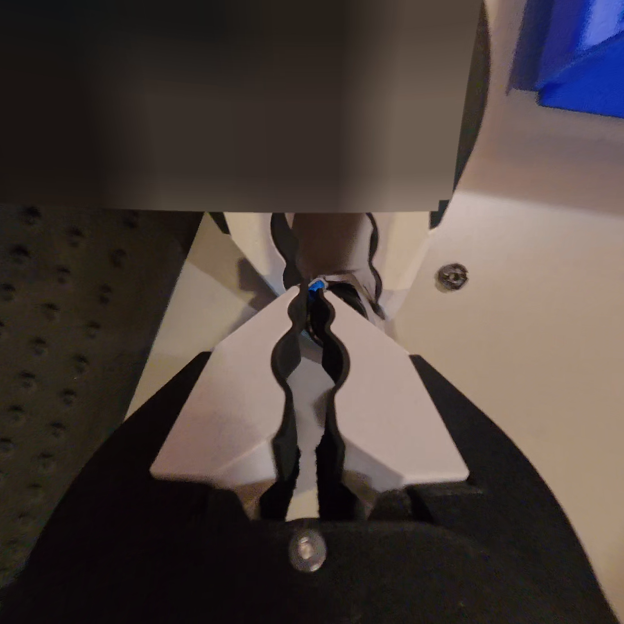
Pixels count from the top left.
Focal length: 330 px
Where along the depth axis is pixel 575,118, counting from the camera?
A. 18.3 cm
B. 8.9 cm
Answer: A. 18.3 cm
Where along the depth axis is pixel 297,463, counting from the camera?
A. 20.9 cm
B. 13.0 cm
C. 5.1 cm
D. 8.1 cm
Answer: A. 20.9 cm
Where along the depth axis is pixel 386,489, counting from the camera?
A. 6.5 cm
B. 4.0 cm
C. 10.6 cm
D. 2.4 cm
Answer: A. 6.5 cm
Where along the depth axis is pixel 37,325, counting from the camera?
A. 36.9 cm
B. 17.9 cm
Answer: B. 17.9 cm
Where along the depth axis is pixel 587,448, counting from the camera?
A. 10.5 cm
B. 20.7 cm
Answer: B. 20.7 cm
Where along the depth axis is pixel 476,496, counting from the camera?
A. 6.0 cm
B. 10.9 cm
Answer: A. 6.0 cm
